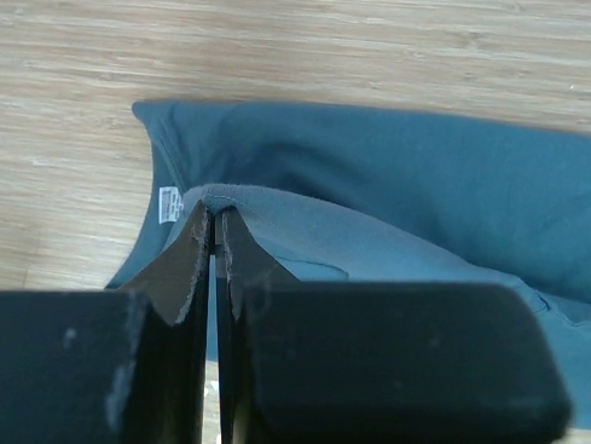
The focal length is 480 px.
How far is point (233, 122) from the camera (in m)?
0.328
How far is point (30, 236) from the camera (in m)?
0.365
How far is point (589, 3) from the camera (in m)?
0.318
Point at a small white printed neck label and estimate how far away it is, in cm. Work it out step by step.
Pixel: (171, 201)
Opposite edges: (171, 186), (171, 222)
Apparent span = 222 − 186 = 36 px
True span ≈ 2.6 cm
Depth = focal length × true span ÷ apparent span = 480 × 2.6 ÷ 36 = 34.7 cm
